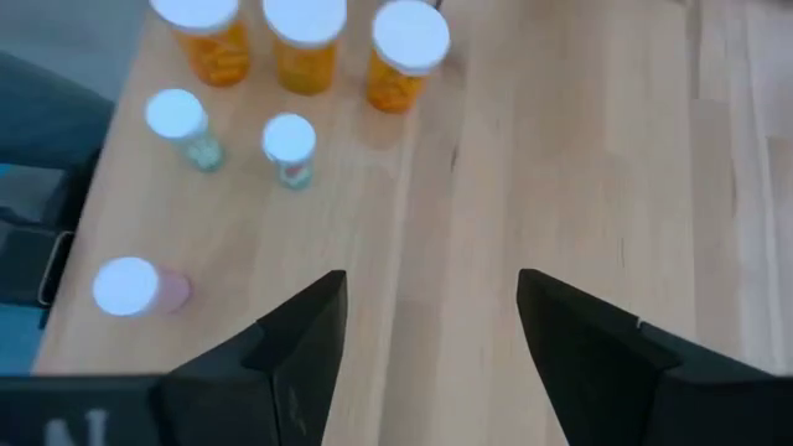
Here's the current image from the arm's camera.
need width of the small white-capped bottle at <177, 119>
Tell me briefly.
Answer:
Just about 2.2 centimetres.
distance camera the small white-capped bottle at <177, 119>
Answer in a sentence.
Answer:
Its depth is about 20.0 centimetres.
